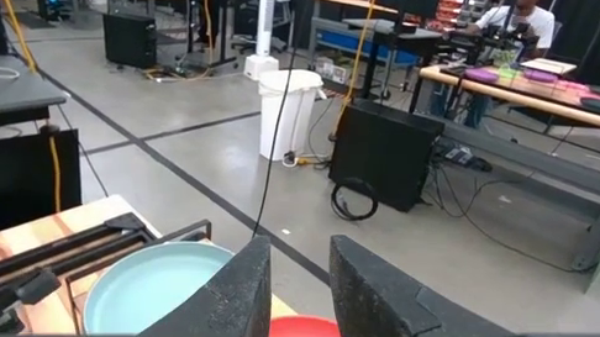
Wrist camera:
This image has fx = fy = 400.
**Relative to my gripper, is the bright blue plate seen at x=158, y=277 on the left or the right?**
left

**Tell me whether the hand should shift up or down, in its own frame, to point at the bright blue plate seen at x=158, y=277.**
down

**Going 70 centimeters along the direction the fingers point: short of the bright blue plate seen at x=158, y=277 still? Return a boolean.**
false

